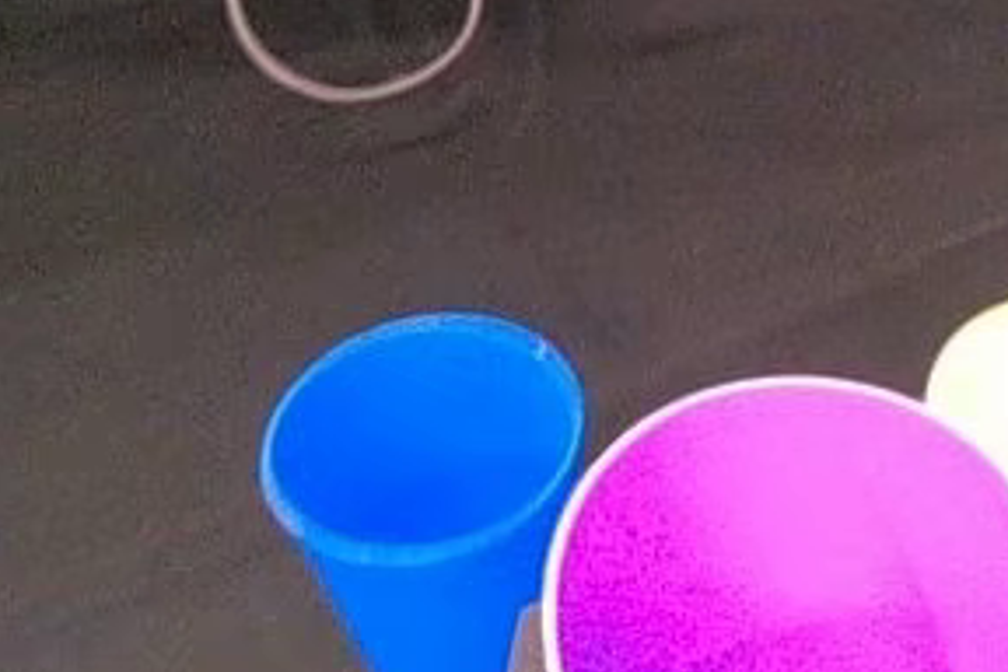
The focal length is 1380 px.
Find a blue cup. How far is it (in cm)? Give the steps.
Location: (421, 453)
Endpoints: (363, 653), (460, 313)
Span in pixels = sqrt((460 - 363)^2 + (653 - 313)^2) = 354 px
True span: about 7.3 cm
Depth = focal length * true span / span in pixels = 1380 * 7.3 / 354 = 28.5 cm
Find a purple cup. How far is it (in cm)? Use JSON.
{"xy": [810, 628], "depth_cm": 19.0}
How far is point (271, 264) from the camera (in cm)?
44.1
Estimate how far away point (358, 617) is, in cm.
27.7
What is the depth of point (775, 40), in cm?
54.0
